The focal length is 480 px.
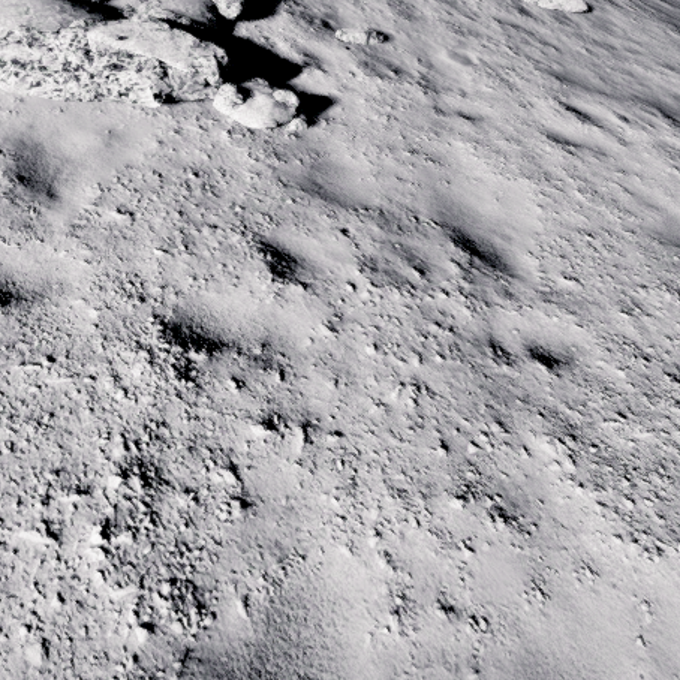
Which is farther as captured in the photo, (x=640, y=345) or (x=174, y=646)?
(x=640, y=345)

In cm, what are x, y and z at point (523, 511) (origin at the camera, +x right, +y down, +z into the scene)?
(118, 110, 305)

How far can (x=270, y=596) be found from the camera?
2.58 meters

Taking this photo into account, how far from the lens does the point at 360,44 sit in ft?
23.8

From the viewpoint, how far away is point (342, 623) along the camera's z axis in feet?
8.35

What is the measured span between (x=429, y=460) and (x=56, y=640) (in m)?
2.22

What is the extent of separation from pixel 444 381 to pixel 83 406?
247 cm

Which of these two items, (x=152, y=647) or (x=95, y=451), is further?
(x=95, y=451)

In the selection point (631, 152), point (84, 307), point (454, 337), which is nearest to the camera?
point (84, 307)

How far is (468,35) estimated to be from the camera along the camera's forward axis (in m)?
8.24

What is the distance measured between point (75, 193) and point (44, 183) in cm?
31

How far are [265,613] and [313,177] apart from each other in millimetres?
3987

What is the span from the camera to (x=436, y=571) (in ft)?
9.03

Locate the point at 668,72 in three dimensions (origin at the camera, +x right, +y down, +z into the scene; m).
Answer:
(6.43, -5.22, 9.14)

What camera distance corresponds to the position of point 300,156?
17.1 ft

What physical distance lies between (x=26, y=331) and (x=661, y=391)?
4805 mm

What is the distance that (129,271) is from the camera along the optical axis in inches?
150

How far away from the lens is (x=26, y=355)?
326 centimetres

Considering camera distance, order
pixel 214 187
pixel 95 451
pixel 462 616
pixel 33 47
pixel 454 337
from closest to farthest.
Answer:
pixel 462 616 < pixel 95 451 < pixel 454 337 < pixel 214 187 < pixel 33 47

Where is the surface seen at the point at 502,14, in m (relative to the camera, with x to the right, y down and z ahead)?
(3.23, -6.45, 9.34)

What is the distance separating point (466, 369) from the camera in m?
3.72

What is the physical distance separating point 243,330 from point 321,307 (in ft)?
2.15

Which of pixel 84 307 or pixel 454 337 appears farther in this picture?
pixel 454 337
